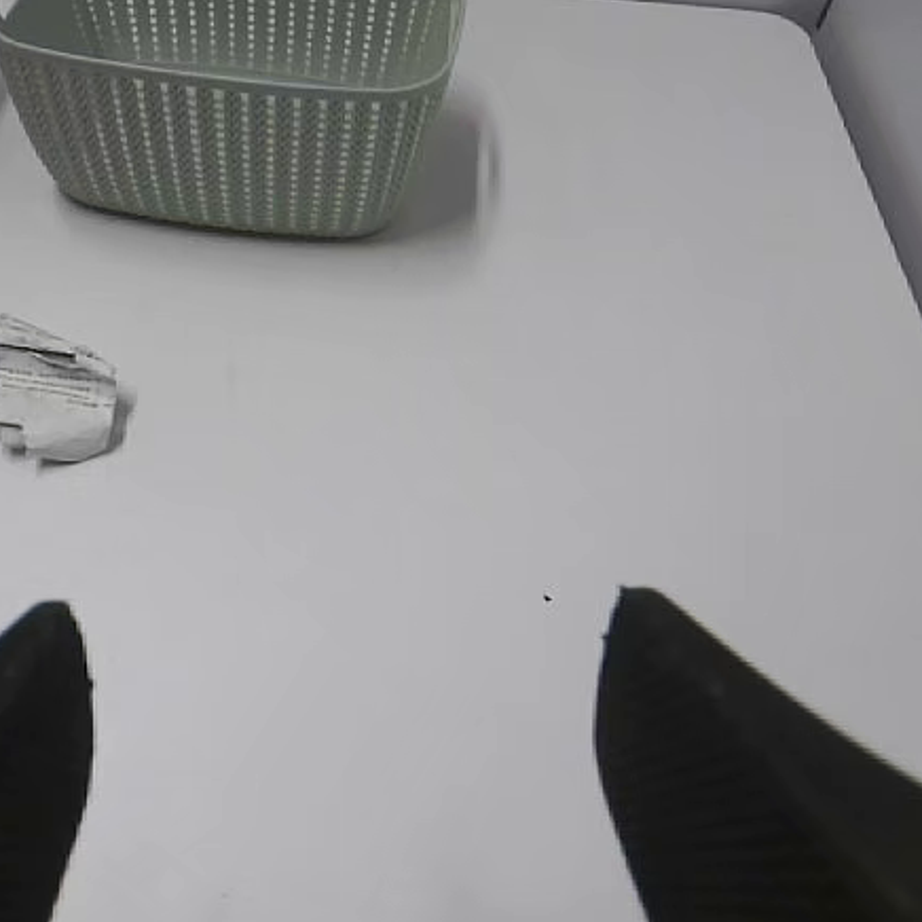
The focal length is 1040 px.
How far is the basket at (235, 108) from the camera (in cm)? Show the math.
Real span ≈ 18.4 cm
Edges: (20, 116), (436, 116)
Span in pixels = 436 - 20 = 416 px
Distance = focal length · real span / span in pixels = 1040 · 18.4 / 416 = 46.0 cm
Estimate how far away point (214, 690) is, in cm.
35.7
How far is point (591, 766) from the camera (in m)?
0.348
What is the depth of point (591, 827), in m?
0.336
